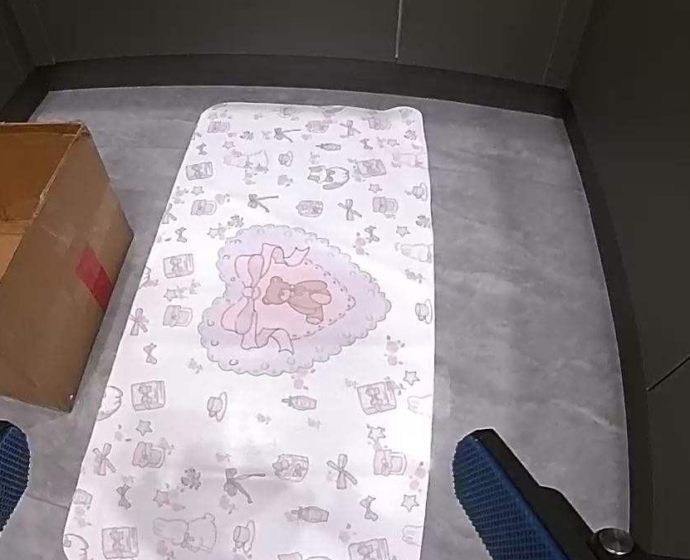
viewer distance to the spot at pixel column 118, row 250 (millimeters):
666
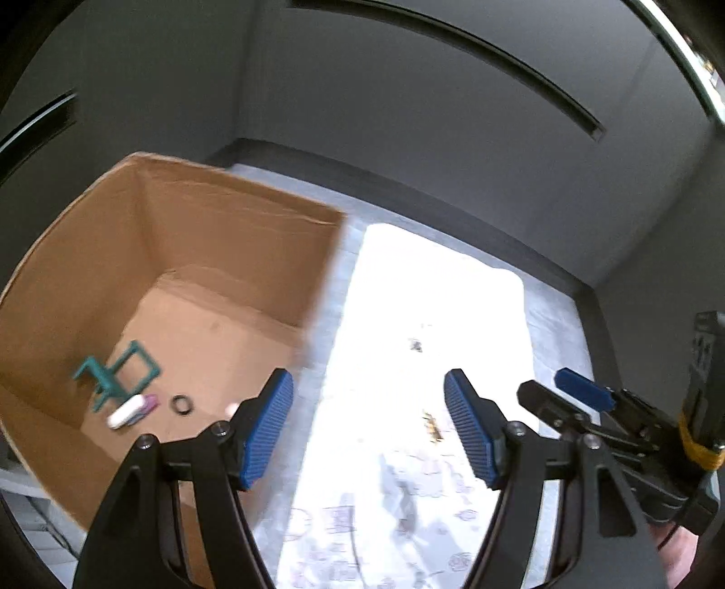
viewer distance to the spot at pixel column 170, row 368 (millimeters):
280
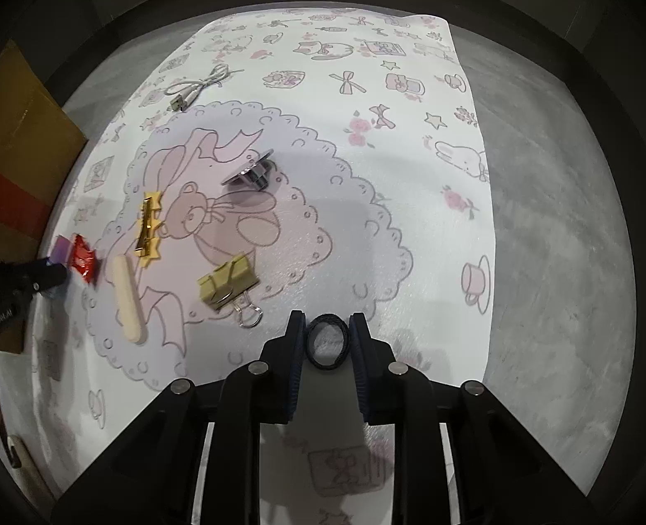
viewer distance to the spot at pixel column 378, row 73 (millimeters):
185
